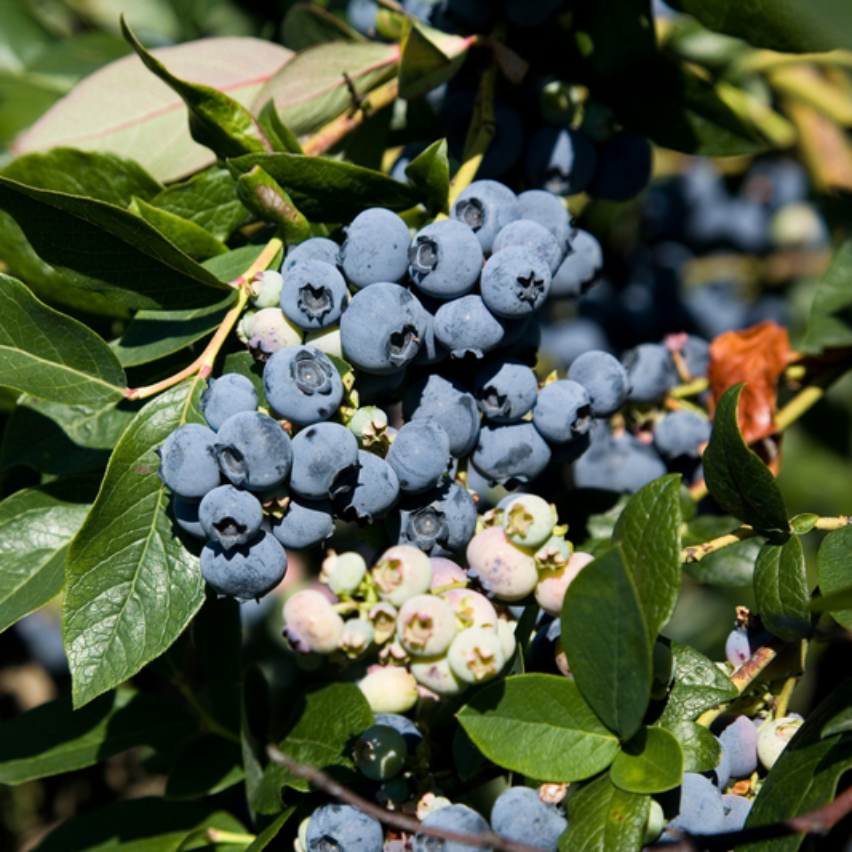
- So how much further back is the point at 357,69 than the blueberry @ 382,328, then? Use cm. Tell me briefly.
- Just about 6.2 centimeters.
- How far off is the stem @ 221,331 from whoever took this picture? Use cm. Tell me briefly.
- 24.8 centimeters or so.
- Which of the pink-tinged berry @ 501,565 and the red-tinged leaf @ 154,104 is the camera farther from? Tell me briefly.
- That would be the red-tinged leaf.
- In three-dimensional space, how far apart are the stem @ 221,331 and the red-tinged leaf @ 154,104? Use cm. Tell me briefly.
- Looks like 9.2 centimeters.
